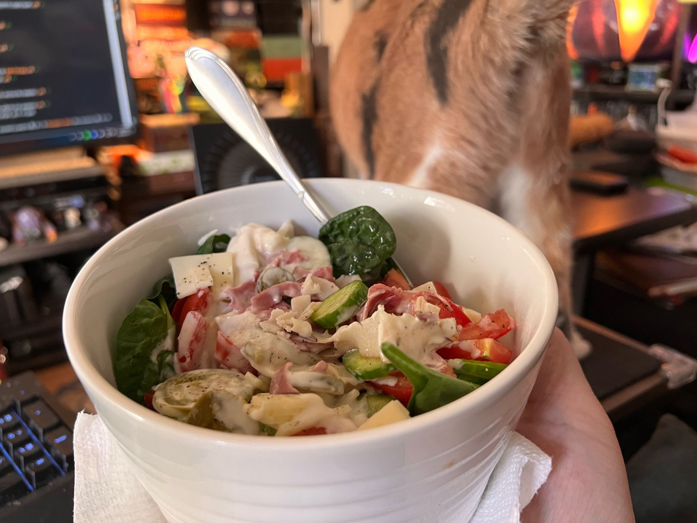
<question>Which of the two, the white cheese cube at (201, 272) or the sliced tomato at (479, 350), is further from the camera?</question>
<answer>Of the white cheese cube at (201, 272) and the sliced tomato at (479, 350), the camera is farther from the white cheese cube.</answer>
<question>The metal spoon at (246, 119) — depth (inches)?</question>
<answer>Along the camera's viewing axis, the metal spoon at (246, 119) is 11.9 inches out.</answer>
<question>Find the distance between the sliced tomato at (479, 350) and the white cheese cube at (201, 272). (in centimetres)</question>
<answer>The vector from the sliced tomato at (479, 350) to the white cheese cube at (201, 272) has a length of 10.7 centimetres.</answer>
